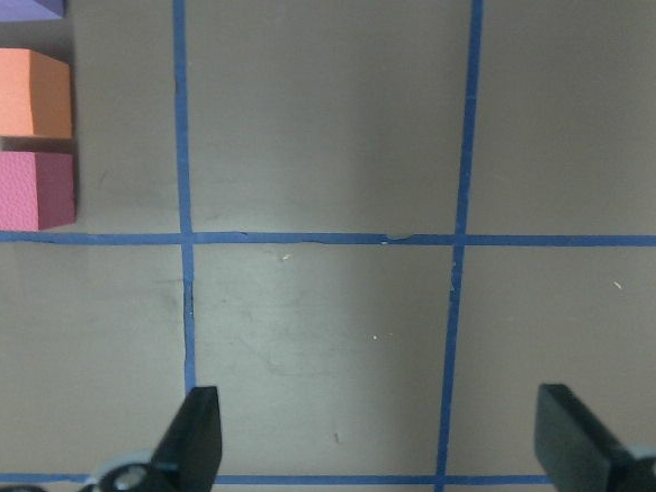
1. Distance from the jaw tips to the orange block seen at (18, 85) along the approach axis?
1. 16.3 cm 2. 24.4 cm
2
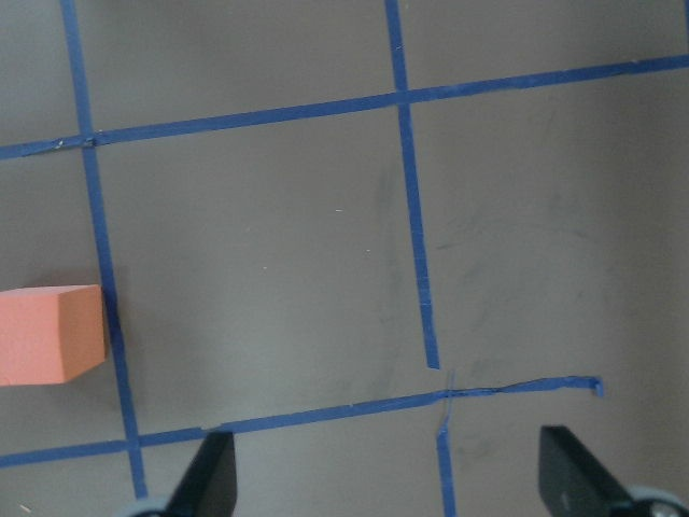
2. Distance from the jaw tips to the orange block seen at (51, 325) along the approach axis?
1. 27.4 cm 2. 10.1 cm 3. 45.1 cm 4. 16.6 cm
4
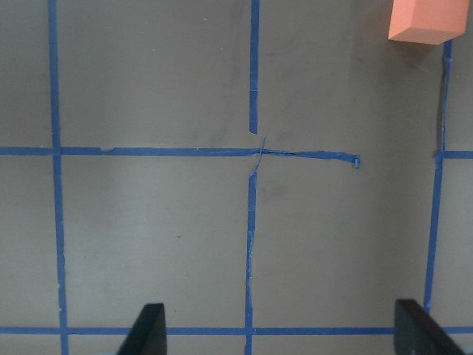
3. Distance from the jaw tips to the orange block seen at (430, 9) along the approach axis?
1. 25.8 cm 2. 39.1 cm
1
